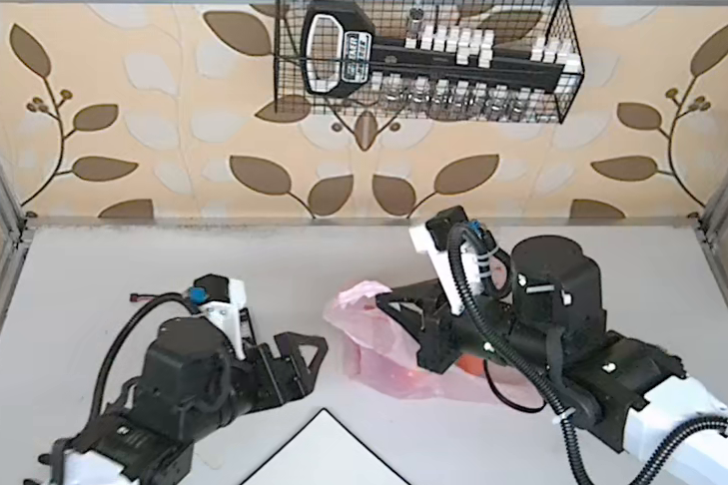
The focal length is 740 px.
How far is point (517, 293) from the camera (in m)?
0.61
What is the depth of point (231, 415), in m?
0.70
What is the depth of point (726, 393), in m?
1.02
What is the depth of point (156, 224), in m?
1.25
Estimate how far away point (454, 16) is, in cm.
97.5
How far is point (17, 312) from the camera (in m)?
1.14
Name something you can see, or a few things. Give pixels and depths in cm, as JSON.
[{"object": "black wire back basket", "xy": [372, 36], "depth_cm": 84.0}]
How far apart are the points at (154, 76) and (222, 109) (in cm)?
10.7
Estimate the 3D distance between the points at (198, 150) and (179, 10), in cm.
23.1
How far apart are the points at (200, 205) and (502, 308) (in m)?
0.71
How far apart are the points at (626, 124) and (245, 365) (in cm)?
74.3
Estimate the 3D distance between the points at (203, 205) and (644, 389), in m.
0.85
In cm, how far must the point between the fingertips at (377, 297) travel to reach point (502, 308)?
14.2
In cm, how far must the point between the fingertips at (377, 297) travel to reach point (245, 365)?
15.3
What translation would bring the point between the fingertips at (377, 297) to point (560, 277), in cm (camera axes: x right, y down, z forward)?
12.7, -1.6, -18.7
